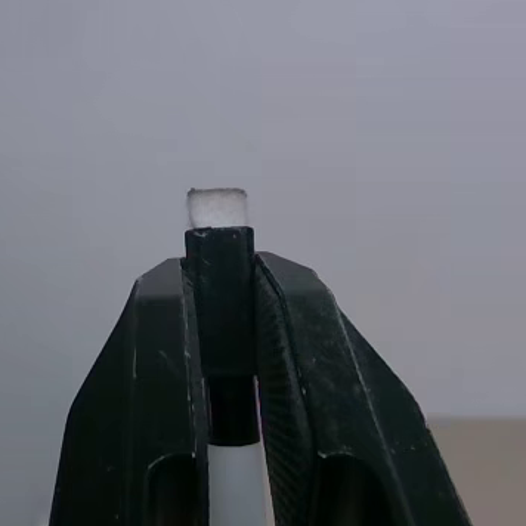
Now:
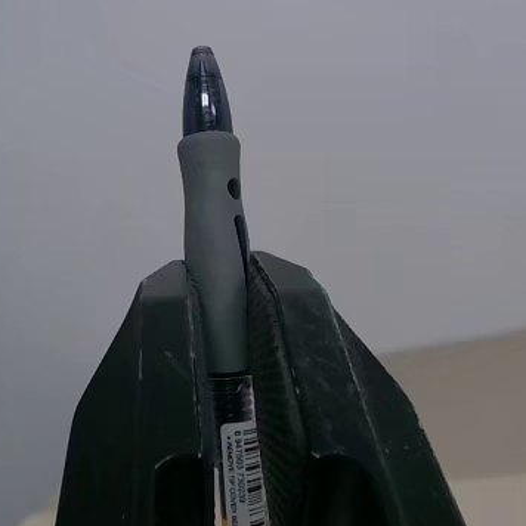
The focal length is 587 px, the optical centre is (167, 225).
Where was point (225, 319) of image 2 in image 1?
moved
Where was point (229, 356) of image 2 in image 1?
moved
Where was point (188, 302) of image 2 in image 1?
on the gripper
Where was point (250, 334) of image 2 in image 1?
on the gripper
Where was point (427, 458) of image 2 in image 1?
on the gripper
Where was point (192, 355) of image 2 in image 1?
on the gripper
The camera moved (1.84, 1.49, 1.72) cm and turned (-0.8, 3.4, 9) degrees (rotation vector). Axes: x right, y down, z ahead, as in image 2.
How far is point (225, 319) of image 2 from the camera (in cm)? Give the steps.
In image 1: it moved, so can't triangulate
Depth: about 9.0 cm
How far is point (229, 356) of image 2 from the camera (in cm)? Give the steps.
In image 1: it moved, so can't triangulate
Depth: about 8.8 cm
